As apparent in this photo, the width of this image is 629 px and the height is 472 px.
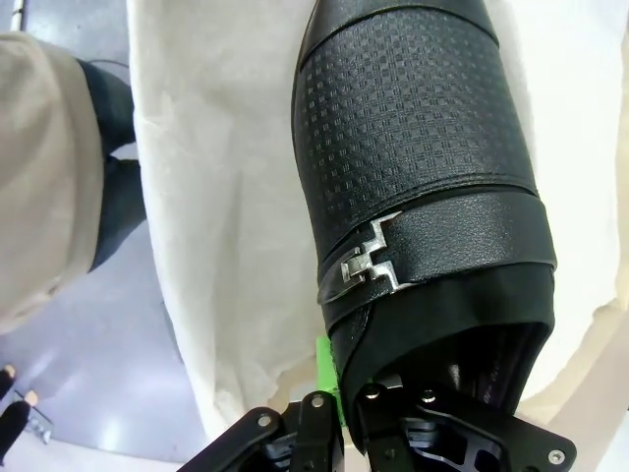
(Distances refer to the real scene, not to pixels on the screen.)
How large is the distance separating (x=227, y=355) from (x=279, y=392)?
66 millimetres

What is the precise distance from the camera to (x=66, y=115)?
30.1cm

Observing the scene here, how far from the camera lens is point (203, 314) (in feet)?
0.664

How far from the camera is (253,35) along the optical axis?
25.3cm

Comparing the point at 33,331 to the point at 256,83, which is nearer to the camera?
the point at 256,83

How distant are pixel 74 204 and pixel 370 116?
1.197 ft

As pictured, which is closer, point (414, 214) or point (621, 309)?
point (414, 214)

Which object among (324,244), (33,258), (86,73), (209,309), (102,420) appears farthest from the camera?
(102,420)

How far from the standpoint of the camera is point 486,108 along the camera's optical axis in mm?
102

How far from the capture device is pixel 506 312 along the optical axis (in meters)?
0.088

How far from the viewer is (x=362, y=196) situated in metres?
0.109

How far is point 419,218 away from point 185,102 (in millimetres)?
168

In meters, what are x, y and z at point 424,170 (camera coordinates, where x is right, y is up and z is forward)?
(0.031, 0.021, 0.099)

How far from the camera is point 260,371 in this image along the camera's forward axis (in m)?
0.293

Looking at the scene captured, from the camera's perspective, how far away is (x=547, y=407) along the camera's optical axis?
0.210 metres

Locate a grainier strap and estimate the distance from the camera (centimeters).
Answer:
(471, 232), 9.0 centimeters

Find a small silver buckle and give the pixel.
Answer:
(371, 265)

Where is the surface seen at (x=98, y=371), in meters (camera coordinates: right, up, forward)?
(-1.045, -0.616, 1.415)

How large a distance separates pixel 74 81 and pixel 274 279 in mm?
339
